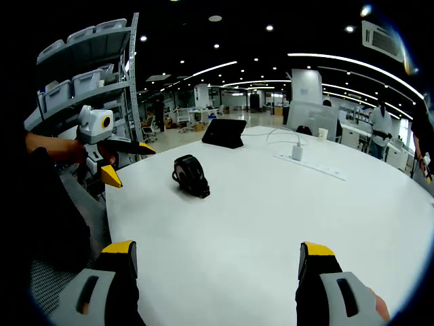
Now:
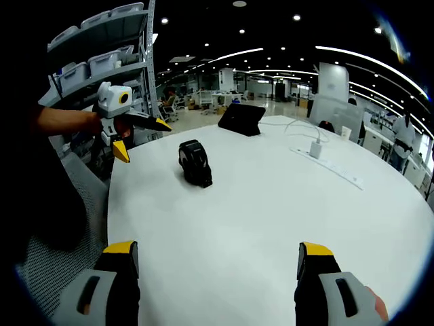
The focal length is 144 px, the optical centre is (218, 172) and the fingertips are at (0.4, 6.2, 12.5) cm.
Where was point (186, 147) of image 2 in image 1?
[182, 161]
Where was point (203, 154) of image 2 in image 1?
[199, 167]
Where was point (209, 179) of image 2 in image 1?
[207, 189]
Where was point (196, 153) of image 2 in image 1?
[193, 167]
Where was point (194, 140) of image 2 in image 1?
[188, 155]
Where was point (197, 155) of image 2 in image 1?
[194, 168]
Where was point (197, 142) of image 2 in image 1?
[192, 157]
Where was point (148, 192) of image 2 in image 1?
[148, 209]
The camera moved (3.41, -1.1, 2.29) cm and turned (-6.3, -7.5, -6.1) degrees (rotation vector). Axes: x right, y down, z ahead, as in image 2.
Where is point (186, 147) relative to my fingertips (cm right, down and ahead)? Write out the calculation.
In image 1: (182, 161)
Lens distortion: small
With the camera's turn undone = (182, 161) rotated by (6.3, 7.5, 6.1) degrees = (203, 143)
Parallax in x = 203 - 186 = 17 px
Pixels from centre = 203 - 218 = -15 px
Depth = (focal length * move right - pixels from centre * move ahead) / parallax = (144 * 3.41 - (-15) * 2.29) / 17 = (491.04 - (-34.35)) / 17 = 525.39 / 17 = 30.9 cm
Right of the camera: about -7.2 cm
Down from the camera: about -5.6 cm
Offset = (right, down, depth) - fingertips = (-7.2, -5.6, 30.9) - (0.4, 6.2, 12.5) = (-7.6, -11.8, 18.4) cm
Between the fingers? no
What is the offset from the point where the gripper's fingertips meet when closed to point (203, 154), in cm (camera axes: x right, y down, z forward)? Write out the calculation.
In image 1: (199, 167)
Lens distortion: small
With the camera's turn undone = (199, 167) rotated by (6.3, 7.5, 6.1) degrees = (219, 150)
Parallax in x = 219 - 203 = 16 px
Pixels from centre = 219 - 218 = 1 px
Depth = (focal length * move right - pixels from centre * move ahead) / parallax = (144 * 3.41 - 1 * 2.29) / 16 = (491.04 - 2.29) / 16 = 488.75 / 16 = 30.5 cm
Right of the camera = (x - centre x) * depth / focal length = (203 - 218) * 30.5 / 144 = -3.2 cm
Down from the camera = (y - centre y) * depth / focal length = (154 - 172) * 30.5 / 144 = -3.8 cm
Offset = (right, down, depth) - fingertips = (-3.2, -3.8, 30.5) - (0.4, 6.2, 12.5) = (-3.6, -10.0, 18.0) cm
Between the fingers? no
